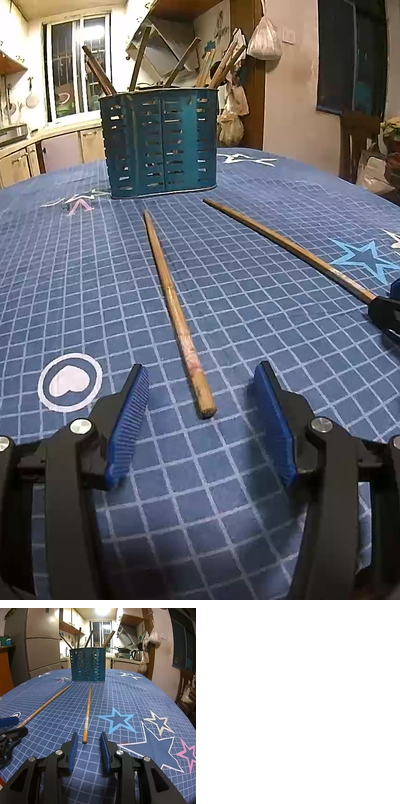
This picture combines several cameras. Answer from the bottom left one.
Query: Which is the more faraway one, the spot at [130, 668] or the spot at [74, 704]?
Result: The spot at [130, 668]
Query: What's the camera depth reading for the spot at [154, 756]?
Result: Around 9.7 cm
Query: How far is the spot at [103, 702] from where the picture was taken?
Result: Around 22.0 cm
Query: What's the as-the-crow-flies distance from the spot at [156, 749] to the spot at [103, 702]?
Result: Around 15.3 cm
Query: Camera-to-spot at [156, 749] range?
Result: Around 10.7 cm
